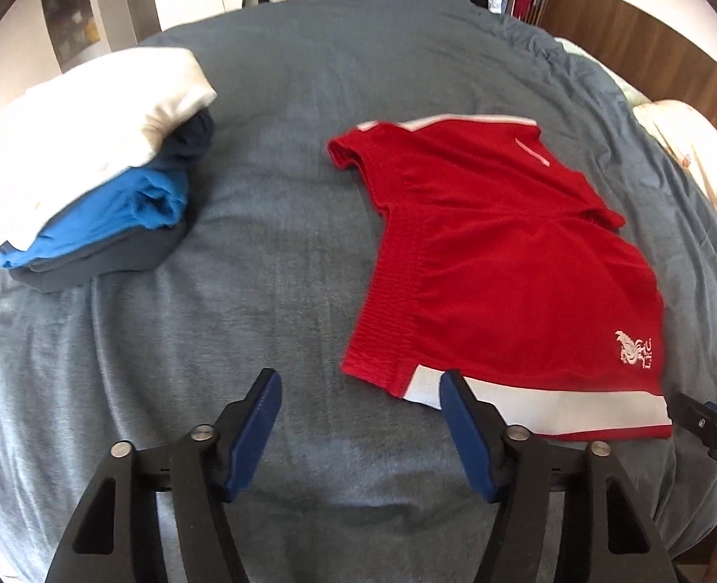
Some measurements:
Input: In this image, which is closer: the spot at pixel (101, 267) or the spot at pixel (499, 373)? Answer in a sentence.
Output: That's the spot at pixel (499, 373).
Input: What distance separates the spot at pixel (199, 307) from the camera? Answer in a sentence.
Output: It's roughly 7.5 in from the lens.
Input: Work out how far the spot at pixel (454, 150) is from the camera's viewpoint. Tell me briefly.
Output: About 10.8 in from the camera.
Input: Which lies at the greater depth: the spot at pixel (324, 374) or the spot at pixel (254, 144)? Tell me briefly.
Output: Probably the spot at pixel (254, 144).
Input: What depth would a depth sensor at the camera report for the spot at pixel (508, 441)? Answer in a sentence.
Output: The spot at pixel (508, 441) sits about 2.6 in away.
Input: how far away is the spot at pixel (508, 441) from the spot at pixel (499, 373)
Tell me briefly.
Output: 4.1 in or so.
